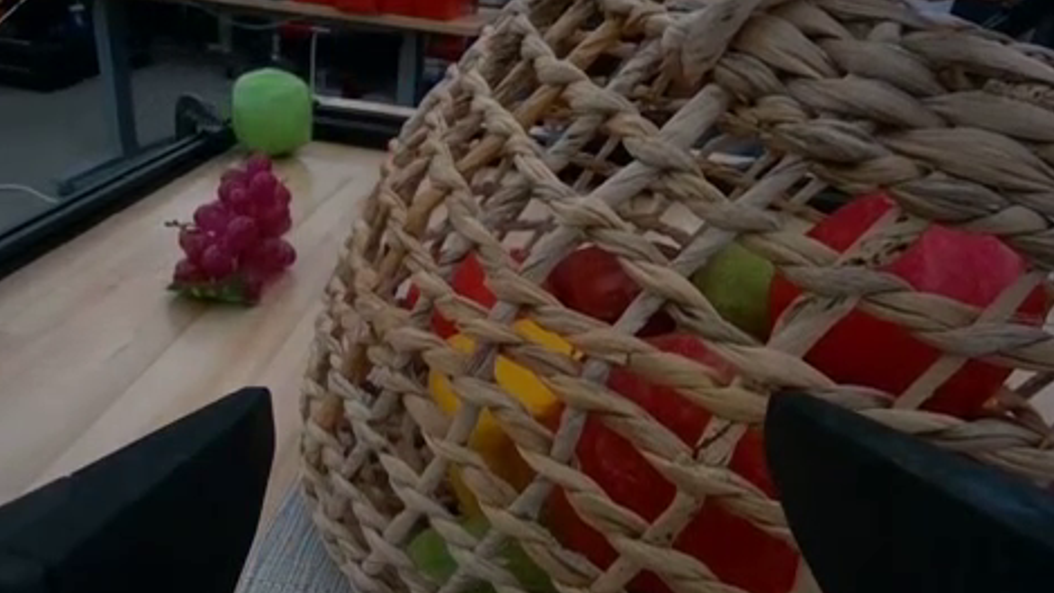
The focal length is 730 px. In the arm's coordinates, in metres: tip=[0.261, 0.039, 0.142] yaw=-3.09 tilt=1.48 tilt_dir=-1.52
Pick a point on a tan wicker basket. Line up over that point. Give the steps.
Tan wicker basket: at (693, 48)
Spot straight below the gripper: below the picture
Offset right in the picture: about 0.030 m
Offset up in the picture: about 0.065 m
Picture right, in the arm's axes = (cos(yaw), sin(yaw)) = (cos(-3.09), sin(-3.09)) = (-0.999, -0.052)
Picture up, in the arm's axes = (-sin(yaw), cos(yaw)) = (0.052, -0.999)
Move = offset right * picture right + offset up * picture up = 0.030 * (-0.999, -0.052) + 0.065 * (0.052, -0.999) = (-0.027, -0.066) m
New position = tip + move = (0.261, 0.039) + (-0.027, -0.066) = (0.234, -0.027) m
Length of the move = sqrt((-0.027)^2 + (-0.066)^2) = 0.071 m
Lined up before moving (within 0.02 m)? 0.071 >= 0.02, so no
